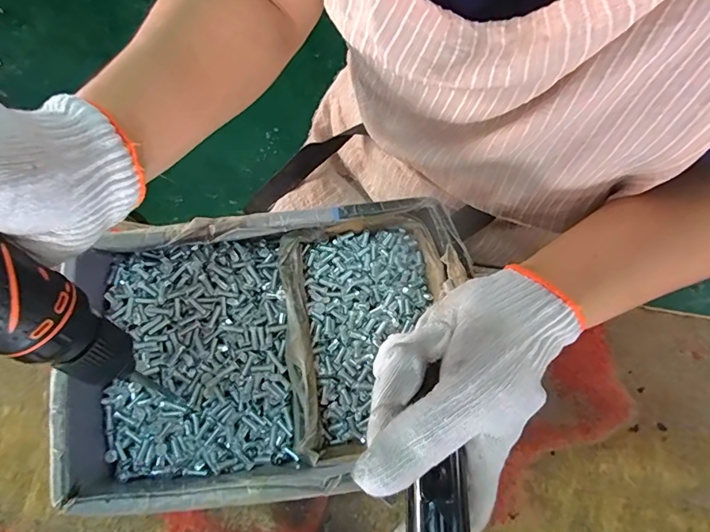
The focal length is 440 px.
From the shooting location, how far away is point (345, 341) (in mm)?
306

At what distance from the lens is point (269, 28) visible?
29.8cm

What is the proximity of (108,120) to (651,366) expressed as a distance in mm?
380

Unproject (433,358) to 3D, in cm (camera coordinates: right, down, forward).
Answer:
(4.1, 4.9, 23.4)

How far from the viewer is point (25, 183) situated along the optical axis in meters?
0.16

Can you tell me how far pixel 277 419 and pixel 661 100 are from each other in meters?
0.28

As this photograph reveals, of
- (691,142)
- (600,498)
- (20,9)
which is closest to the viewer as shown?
(691,142)

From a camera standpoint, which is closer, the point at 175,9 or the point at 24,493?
the point at 175,9

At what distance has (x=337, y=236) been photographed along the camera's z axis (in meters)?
0.33

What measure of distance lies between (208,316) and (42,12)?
61.32 inches

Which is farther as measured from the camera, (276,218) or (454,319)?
(276,218)

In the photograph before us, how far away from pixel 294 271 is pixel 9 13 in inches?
64.76

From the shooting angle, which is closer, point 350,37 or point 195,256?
point 350,37

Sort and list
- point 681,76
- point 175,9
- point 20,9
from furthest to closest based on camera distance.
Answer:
point 20,9
point 175,9
point 681,76

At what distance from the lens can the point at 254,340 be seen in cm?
31.1

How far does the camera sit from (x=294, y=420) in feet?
0.98

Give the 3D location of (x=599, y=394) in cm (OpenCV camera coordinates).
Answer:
(17.9, 9.4, 32.6)

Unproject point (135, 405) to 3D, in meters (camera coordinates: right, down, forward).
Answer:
(-0.148, 0.094, 0.300)

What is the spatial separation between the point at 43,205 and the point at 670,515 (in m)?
0.41

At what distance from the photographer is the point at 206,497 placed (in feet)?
0.83

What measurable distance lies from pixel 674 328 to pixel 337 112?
0.36 metres

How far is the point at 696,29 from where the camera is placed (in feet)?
0.56

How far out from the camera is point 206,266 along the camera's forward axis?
0.33m
